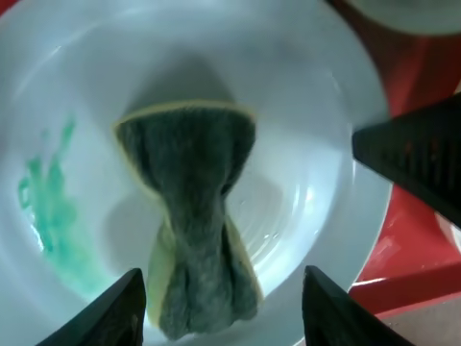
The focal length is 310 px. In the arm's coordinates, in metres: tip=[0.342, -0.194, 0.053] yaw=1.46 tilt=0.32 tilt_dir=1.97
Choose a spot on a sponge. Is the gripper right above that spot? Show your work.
Sponge: at (191, 192)
Spot straight below the gripper: (204, 241)
Gap right in the picture ~ -0.004 m
Gap up in the picture ~ 0.020 m
Picture right, in the arm's axes = (cos(yaw), sin(yaw)) = (cos(1.46), sin(1.46)) = (0.111, 0.994)
Picture up, in the arm's axes = (-sin(yaw), cos(yaw)) = (-0.994, 0.111)
Move = gap right * picture right + gap up * picture up = -0.004 * (0.111, 0.994) + 0.020 * (-0.994, 0.111) = (-0.020, -0.002) m
New position = tip + move = (0.342, -0.194) + (-0.020, -0.002) = (0.322, -0.196) m
Length of the move = sqrt((-0.020)**2 + (-0.002)**2) = 0.02010 m
Lined up (within 0.02 m)? 0.02010 >= 0.02, so no
